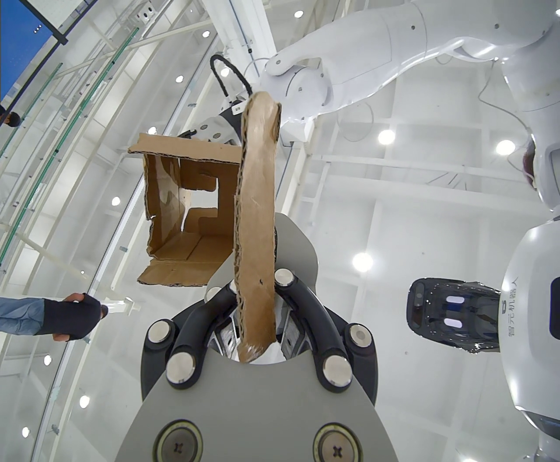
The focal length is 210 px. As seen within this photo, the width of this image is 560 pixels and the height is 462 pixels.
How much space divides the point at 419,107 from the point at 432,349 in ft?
13.037

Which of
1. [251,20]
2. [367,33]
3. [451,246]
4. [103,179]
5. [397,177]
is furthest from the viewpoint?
[103,179]

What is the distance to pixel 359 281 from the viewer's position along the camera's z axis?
3311 mm

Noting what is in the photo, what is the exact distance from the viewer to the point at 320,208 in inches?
149.77

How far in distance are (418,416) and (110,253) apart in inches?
213.91

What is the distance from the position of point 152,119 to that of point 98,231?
2.929 meters

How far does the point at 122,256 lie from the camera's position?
161.12 inches

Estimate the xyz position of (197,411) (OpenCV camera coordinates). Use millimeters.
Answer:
(-19, 51, 56)

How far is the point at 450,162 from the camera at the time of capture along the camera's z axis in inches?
128.57

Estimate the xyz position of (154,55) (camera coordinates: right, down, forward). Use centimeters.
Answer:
(-260.1, -395.9, 472.9)

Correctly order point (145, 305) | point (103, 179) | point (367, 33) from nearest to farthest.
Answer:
point (367, 33)
point (145, 305)
point (103, 179)

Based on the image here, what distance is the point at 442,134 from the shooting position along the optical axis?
3368mm

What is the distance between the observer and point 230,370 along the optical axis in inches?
2.55

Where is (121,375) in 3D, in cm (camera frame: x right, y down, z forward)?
(-287.9, 301.4, 407.6)

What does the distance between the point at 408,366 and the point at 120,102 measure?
7.563 m

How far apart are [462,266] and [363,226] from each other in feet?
5.027

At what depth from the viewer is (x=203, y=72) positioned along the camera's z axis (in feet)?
14.722

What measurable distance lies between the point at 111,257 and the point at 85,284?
3.560 ft

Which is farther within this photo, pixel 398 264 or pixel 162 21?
pixel 162 21

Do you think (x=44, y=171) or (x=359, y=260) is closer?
(x=359, y=260)

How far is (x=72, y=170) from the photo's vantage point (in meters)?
4.595

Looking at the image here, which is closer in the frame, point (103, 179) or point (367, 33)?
point (367, 33)

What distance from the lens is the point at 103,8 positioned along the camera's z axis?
4.349 metres
